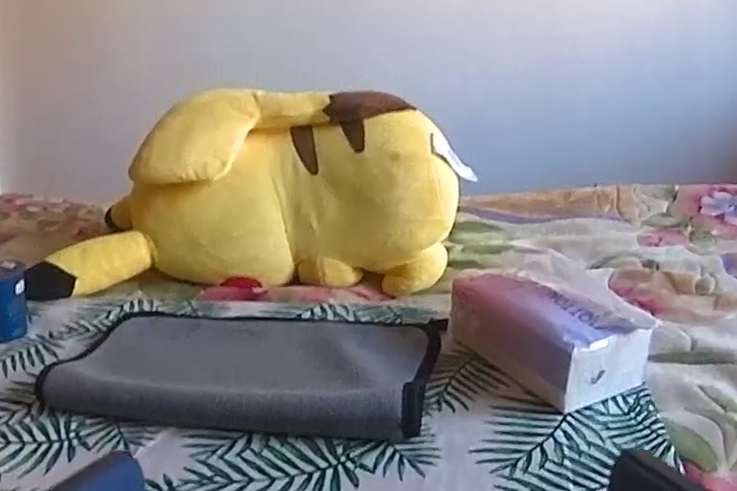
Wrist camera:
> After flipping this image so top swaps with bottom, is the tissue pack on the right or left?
right
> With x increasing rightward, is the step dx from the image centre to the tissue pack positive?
yes
